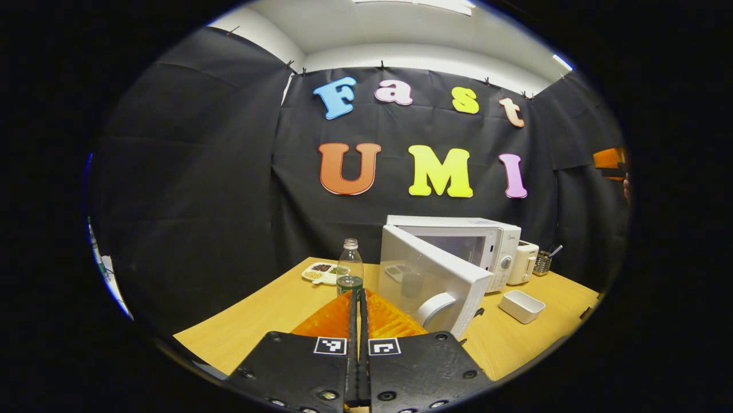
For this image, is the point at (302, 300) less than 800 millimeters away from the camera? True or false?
true
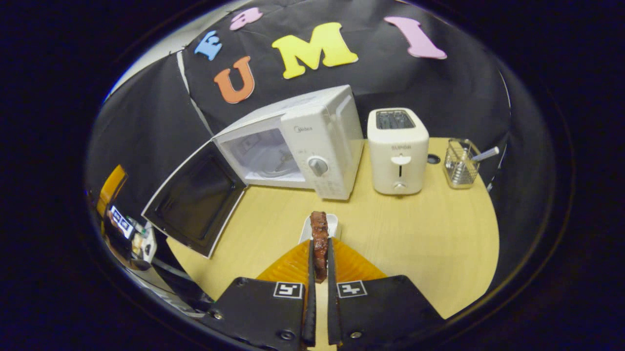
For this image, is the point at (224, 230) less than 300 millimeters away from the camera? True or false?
false
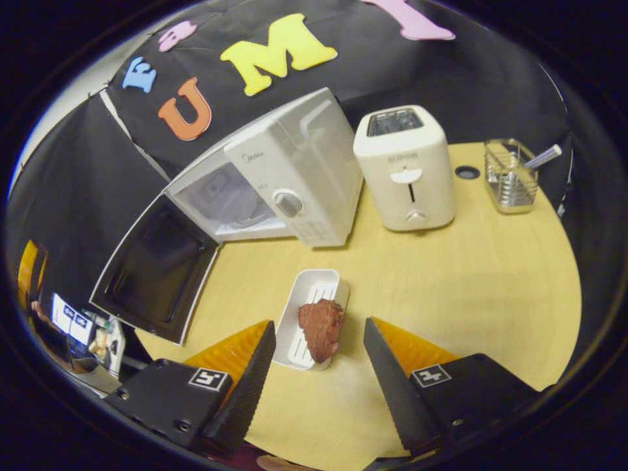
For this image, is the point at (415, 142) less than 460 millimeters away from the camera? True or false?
true
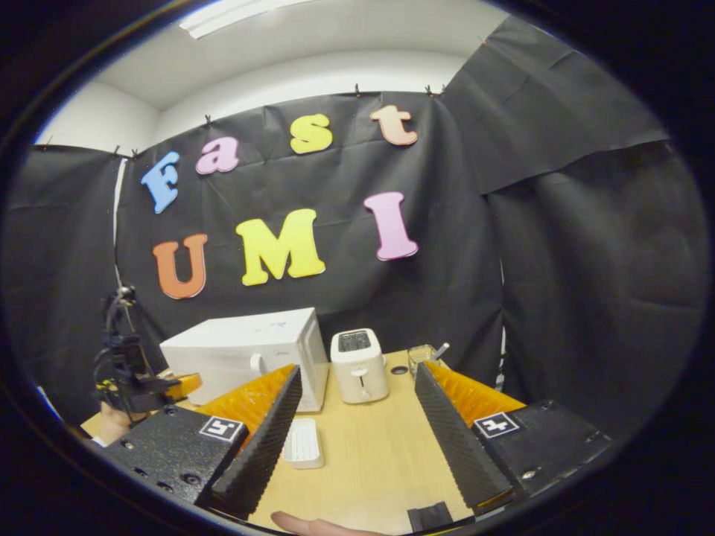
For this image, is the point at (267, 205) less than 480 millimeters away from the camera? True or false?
false
